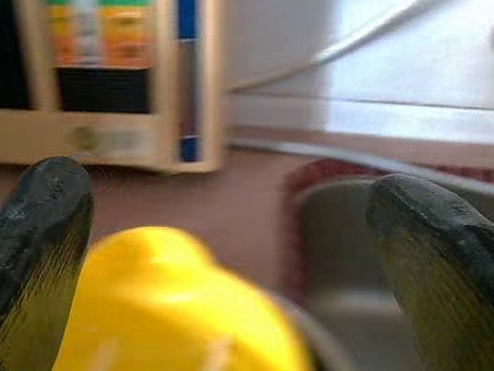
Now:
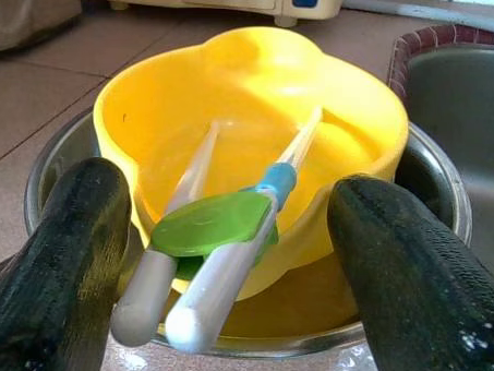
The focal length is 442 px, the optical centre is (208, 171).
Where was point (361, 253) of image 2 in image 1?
on the gripper
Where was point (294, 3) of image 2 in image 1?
[179, 159]
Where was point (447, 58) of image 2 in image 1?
[328, 192]
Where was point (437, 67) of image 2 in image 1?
[321, 201]
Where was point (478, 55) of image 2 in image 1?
[353, 186]
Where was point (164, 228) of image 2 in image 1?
out of view
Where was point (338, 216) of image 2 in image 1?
on the gripper
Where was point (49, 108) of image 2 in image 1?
out of view
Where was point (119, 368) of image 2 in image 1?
out of view
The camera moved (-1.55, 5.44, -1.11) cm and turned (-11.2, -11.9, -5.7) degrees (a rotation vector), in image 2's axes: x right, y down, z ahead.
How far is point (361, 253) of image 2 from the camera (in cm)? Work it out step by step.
Same point in image 1: it moves with the camera, so can't triangulate
Depth by eye ≈ 8.6 cm
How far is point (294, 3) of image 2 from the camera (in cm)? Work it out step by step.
Same point in image 1: (179, 159)
Lens distortion: small
With the camera's turn undone = (179, 159) rotated by (11.2, 11.9, 5.7) degrees = (278, 72)
Shift in y = 72 - 3 = 69 px
Pixels from centre = 72 - 171 = -99 px
Depth = (focal length * move down - pixels from centre * move ahead) / shift = (442 * 5.44 - (-99) * (-1.11)) / 69 = (2404.48 - 109.89) / 69 = 2294.59 / 69 = 33.3 cm
